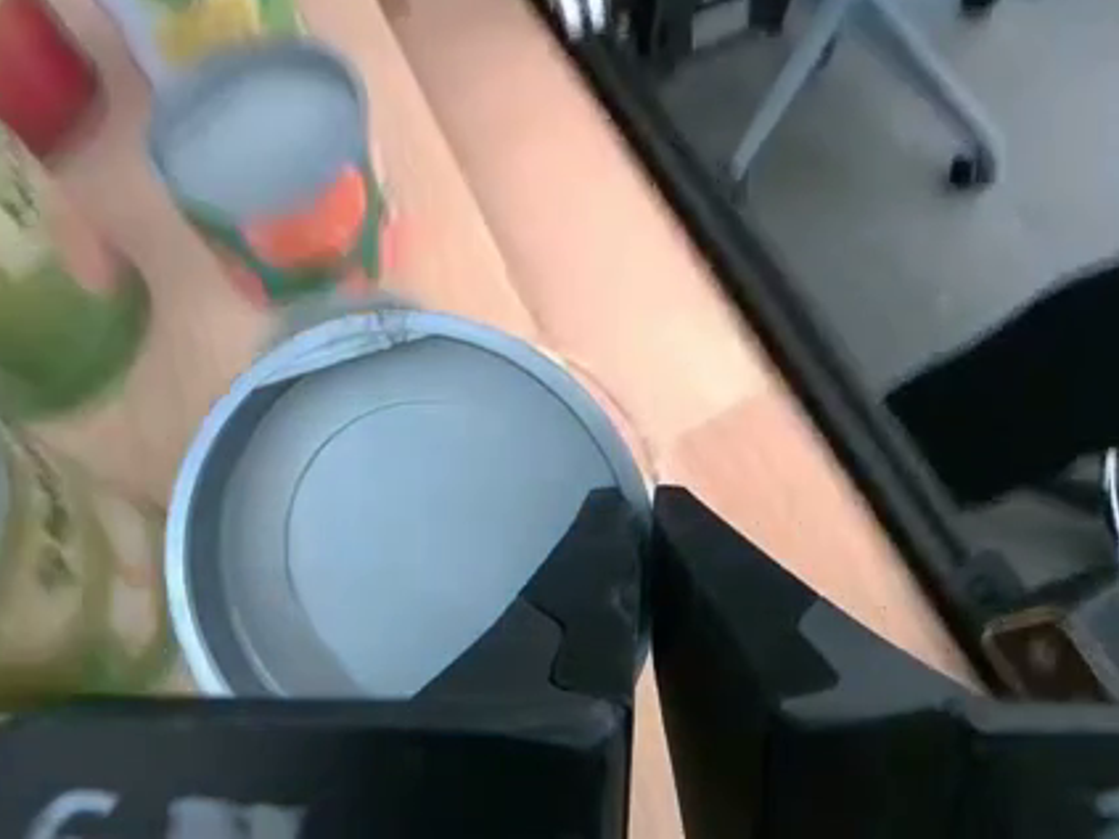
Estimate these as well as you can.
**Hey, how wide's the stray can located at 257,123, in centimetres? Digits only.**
5.4

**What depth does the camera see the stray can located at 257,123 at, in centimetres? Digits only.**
23.9

